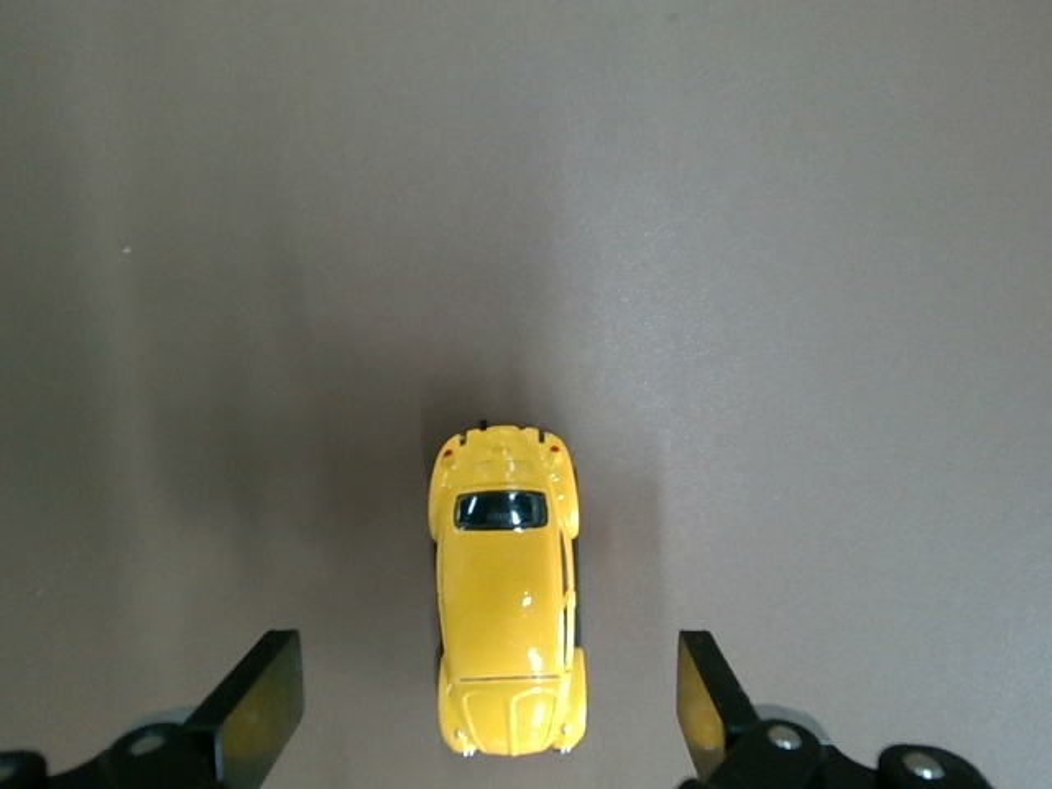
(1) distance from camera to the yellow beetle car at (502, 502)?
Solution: Maybe 7.3 inches.
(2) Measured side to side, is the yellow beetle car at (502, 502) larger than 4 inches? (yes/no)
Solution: No
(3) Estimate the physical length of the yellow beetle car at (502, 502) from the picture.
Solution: I'd guess 4.0 inches.
